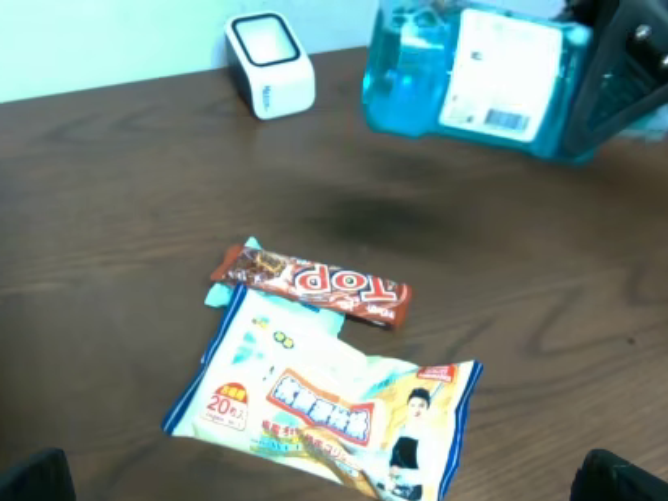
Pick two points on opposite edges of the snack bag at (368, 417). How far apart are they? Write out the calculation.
True span: about 21.0 cm
Edges: (208, 350), (457, 455)
Span in the image = sqrt((457 - 208)^2 + (455 - 350)^2) = 270 px
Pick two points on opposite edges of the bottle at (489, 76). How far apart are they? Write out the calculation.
True span: about 10.8 cm
Edges: (369, 56), (574, 91)
Span in the image = sqrt((574 - 369)^2 + (91 - 56)^2) = 208 px
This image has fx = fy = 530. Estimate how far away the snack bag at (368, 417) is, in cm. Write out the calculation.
Distance = focal length * true span / span in the image = 530 * 21.0 / 270 = 41.2 cm
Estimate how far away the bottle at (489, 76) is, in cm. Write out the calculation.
Distance = focal length * true span / span in the image = 530 * 10.8 / 208 = 27.5 cm
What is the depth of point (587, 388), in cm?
46.8
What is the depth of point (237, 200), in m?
0.590
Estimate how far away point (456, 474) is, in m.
0.413
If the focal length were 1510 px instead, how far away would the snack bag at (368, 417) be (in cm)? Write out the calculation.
Distance = focal length * true span / span in the image = 1510 * 21.0 / 270 = 117.4 cm
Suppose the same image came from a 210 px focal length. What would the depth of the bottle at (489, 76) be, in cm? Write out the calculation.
Distance = focal length * true span / span in the image = 210 * 10.8 / 208 = 10.9 cm
